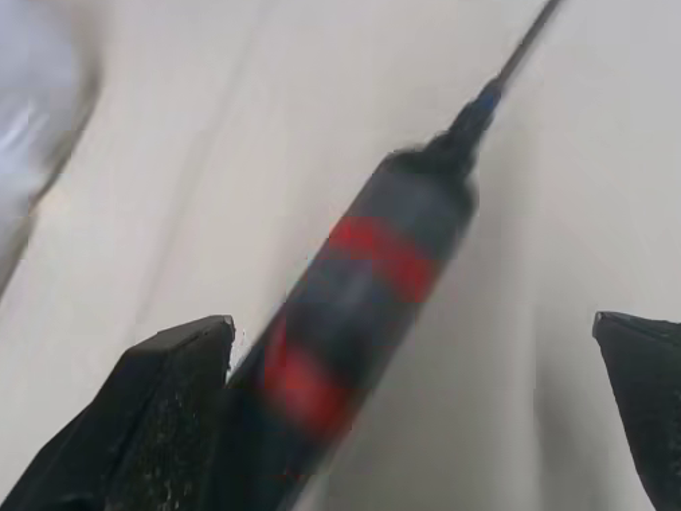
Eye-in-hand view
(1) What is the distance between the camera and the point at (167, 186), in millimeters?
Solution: It's roughly 227 millimeters from the lens.
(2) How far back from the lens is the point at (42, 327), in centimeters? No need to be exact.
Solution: 22 centimeters, roughly.
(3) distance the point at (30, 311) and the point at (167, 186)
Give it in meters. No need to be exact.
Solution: Around 0.08 meters, point to point.
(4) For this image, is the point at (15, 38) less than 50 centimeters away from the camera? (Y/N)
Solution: Y
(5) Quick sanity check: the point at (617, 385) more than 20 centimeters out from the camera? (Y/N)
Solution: N
